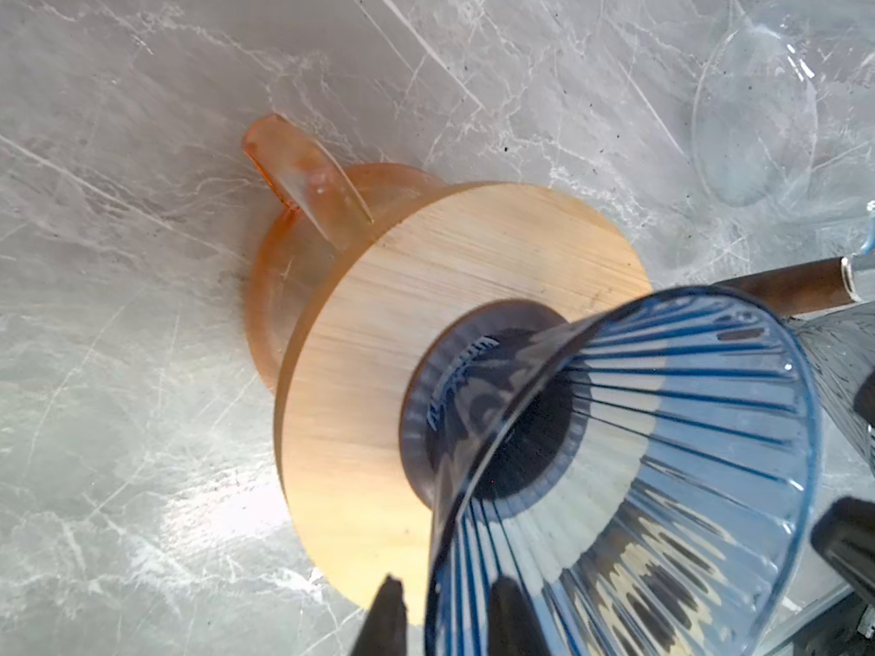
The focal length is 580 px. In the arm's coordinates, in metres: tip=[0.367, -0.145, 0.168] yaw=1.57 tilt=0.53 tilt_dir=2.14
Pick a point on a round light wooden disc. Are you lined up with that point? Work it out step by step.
Round light wooden disc: at (491, 241)
Spot straight below the gripper: (343, 458)
Offset right in the picture ≈ 0.040 m
Offset up in the picture ≈ 0.048 m
Picture right, in the arm's axes = (cos(yaw), sin(yaw)) = (cos(1.57), sin(1.57)) = (0.001, 1.000)
Picture up, in the arm's axes = (-sin(yaw), cos(yaw)) = (-1.000, 0.001)
Move = offset right × picture right + offset up × picture up = 0.040 × (0.001, 1.000) + 0.048 × (-1.000, 0.001) = (-0.048, 0.040) m
Goal = tip + move = (0.367, -0.145) + (-0.048, 0.040) = (0.319, -0.105) m
Length of the move = √((-0.048)² + 0.040²) = 0.062 m
Lined up (within 0.02 m)? 0.062 ≥ 0.02, so no
